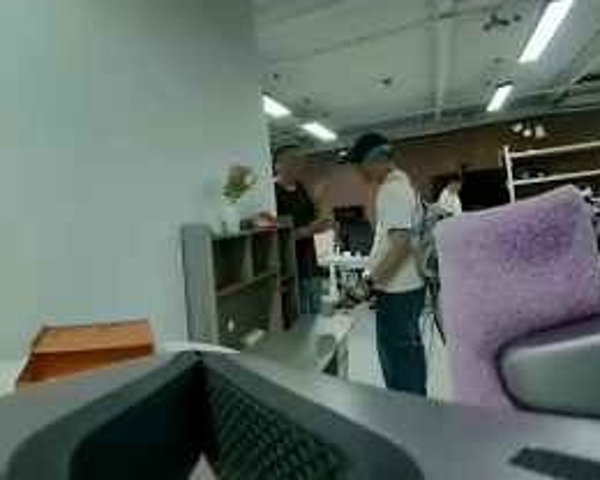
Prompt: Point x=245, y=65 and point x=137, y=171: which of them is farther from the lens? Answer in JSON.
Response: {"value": "point x=245, y=65"}

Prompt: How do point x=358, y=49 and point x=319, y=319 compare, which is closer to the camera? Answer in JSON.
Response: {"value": "point x=319, y=319"}

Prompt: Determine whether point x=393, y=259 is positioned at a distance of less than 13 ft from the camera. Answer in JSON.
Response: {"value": true}

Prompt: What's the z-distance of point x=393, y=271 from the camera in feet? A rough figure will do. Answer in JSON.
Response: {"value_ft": 6}

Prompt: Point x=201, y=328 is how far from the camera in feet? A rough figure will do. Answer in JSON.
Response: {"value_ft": 4}

